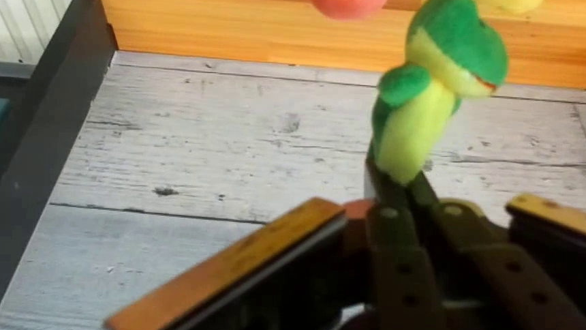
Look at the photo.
the whitewashed plank-patterned panel at column 221, row 164 depth value (centimetres)	28.7
the surface at column 529, row 20 depth value (centimetres)	28.5
the surface at column 75, row 11 depth value (centimetres)	29.3
the surface at column 402, row 322 depth value (centimetres)	8.1
the surface at column 579, row 240 depth value (centimetres)	10.7
the surface at column 276, row 147 depth value (centimetres)	29.4
